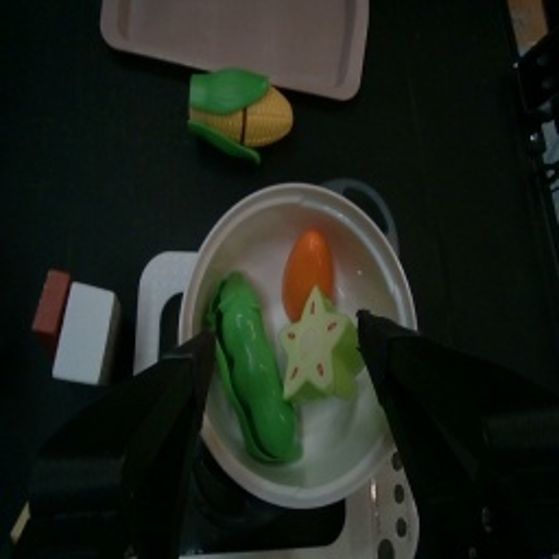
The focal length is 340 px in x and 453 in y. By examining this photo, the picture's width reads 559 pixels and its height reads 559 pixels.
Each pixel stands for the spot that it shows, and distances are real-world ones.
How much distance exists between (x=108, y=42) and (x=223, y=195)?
13.8cm

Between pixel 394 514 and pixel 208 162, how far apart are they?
23.8 cm

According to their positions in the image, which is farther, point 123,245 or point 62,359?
point 123,245

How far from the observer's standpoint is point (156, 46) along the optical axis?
29.4cm

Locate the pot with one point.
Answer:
(280,284)

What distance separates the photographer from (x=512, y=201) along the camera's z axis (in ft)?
1.052

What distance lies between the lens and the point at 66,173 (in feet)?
0.854

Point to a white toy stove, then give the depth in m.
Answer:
(167, 306), 0.229 m

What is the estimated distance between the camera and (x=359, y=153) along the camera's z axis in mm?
301

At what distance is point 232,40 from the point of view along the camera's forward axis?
0.309 metres

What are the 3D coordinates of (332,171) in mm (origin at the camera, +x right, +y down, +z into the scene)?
(45, -72, 295)

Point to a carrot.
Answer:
(311, 263)

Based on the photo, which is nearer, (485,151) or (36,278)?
(36,278)

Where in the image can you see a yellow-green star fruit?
(317, 350)

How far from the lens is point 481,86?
34.2 centimetres

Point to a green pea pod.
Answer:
[250, 367]

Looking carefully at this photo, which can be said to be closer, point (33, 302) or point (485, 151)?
point (33, 302)

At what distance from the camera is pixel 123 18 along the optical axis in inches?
11.48

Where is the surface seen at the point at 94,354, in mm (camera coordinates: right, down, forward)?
(-96, 28, 175)

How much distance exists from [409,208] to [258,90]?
150mm

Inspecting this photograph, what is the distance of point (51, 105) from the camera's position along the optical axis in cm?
27.1

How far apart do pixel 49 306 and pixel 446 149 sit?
328mm
